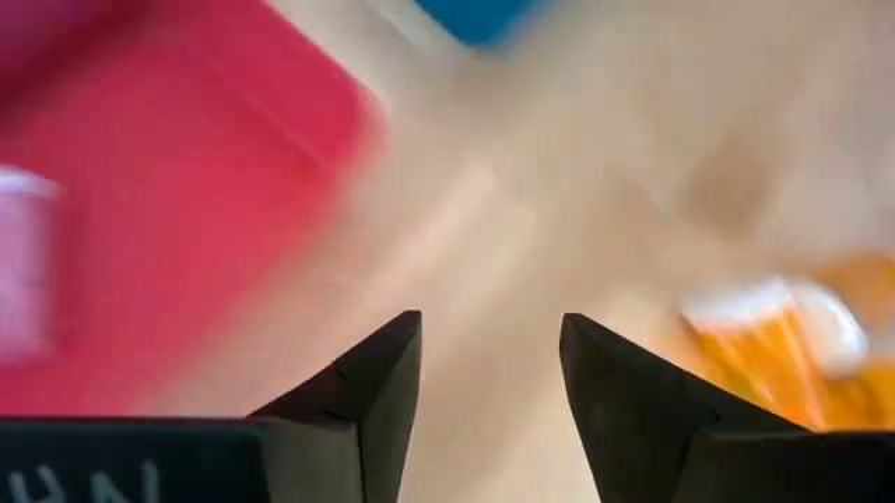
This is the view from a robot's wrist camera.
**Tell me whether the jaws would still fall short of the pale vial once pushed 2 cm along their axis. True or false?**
true

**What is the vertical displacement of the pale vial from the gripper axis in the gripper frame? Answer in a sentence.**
For the arm to point straight at the pale vial, its up/down shift in the gripper's own frame is 0.3 cm up.

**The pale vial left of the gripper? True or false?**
true

